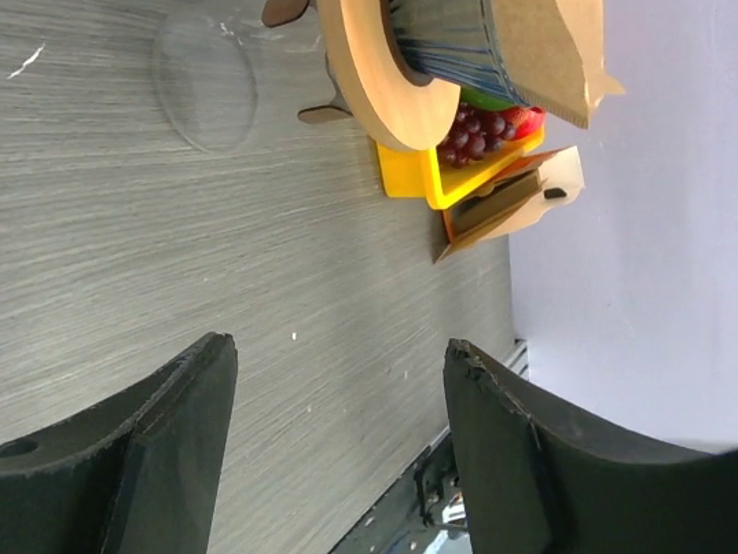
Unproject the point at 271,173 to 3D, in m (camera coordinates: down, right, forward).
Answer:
(-0.073, -0.070, 0.383)

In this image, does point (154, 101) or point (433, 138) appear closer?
point (433, 138)

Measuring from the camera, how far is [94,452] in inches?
2.69

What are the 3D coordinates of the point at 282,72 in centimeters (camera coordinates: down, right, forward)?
(-15.0, -6.3, 39.2)

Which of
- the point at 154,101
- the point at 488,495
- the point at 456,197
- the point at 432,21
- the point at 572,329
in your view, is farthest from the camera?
the point at 572,329

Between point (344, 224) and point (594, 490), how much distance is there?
16.06 inches

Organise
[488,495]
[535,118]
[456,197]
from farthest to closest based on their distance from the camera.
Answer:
1. [535,118]
2. [456,197]
3. [488,495]

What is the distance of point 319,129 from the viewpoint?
430 millimetres

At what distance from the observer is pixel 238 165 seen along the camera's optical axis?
1.166ft

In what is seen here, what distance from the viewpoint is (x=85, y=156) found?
26.6 cm

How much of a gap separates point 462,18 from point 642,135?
2.122 feet

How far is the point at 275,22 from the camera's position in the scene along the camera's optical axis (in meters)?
0.259

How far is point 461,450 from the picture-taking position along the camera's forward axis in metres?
0.128

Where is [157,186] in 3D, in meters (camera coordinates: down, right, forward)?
(-0.052, -0.120, 0.302)

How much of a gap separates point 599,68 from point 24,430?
301mm

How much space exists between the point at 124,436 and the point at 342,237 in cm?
38.7

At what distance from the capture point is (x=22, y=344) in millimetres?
241

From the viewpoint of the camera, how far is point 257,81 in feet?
1.213

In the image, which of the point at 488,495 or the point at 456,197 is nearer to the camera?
the point at 488,495

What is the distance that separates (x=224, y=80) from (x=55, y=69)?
0.366 ft

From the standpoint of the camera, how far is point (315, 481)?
0.429 metres

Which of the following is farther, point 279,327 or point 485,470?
point 279,327

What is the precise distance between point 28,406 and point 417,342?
39.4cm
